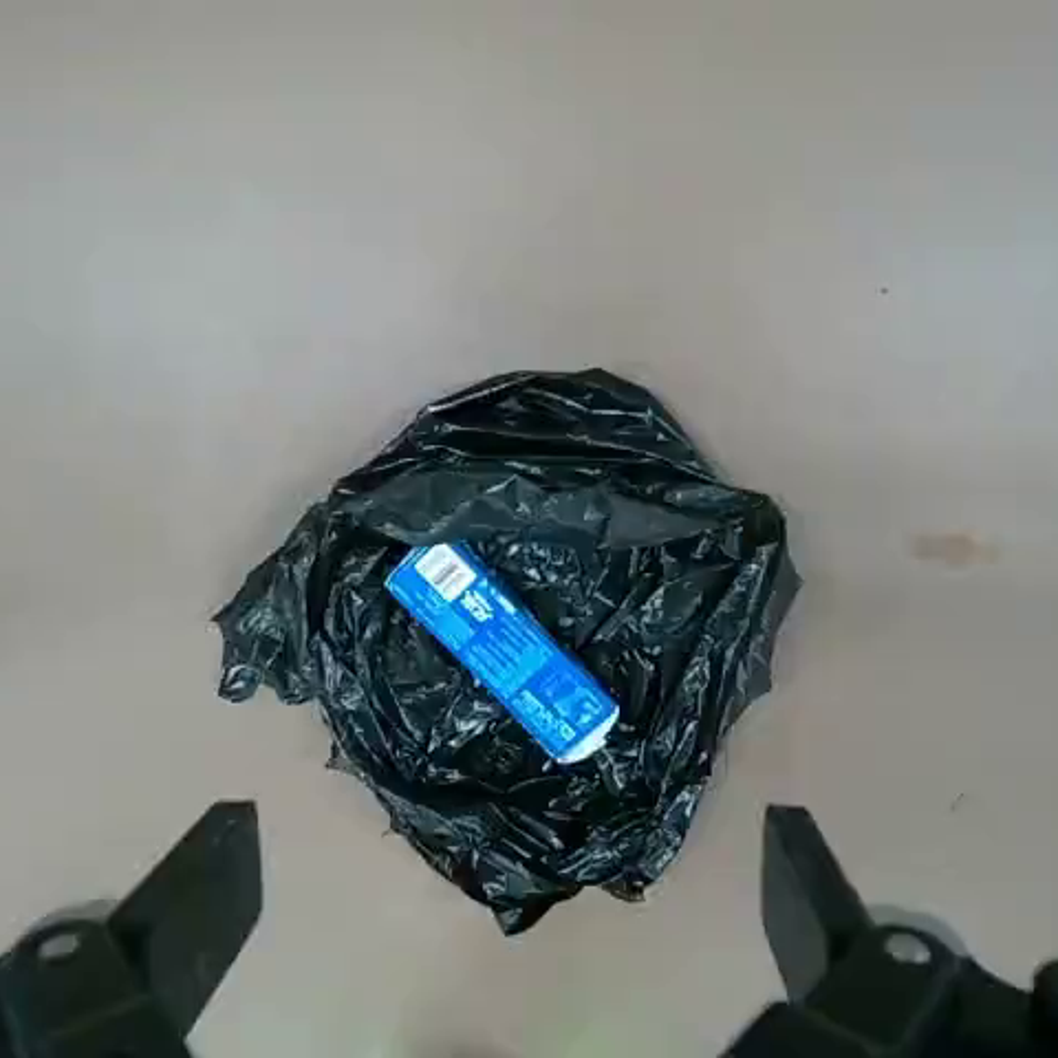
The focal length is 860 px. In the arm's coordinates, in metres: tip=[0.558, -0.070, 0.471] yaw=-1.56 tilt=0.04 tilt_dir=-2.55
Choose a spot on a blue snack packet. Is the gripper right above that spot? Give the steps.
Blue snack packet: pixel (497, 649)
Going straight down, the gripper lands at: (545, 533)
Offset right in the picture ≈ -0.034 m
Offset up in the picture ≈ -0.088 m
Picture right, in the arm's axes = (cos(yaw), sin(yaw)) = (cos(-1.56), sin(-1.56)) = (0.011, -1.000)
Picture up, in the arm's axes = (-sin(yaw), cos(yaw)) = (1.000, 0.011)
Move = offset right * picture right + offset up * picture up = -0.034 * (0.011, -1.000) + (-0.088) * (1.000, 0.011) = (-0.088, 0.033) m
Target = tip + move = (0.558, -0.070) + (-0.088, 0.033) = (0.470, -0.037) m
Distance to move = sqrt((-0.088)^2 + 0.033^2) = 0.094 m
Lined up (within 0.02 m)? 0.094 >= 0.02, so no
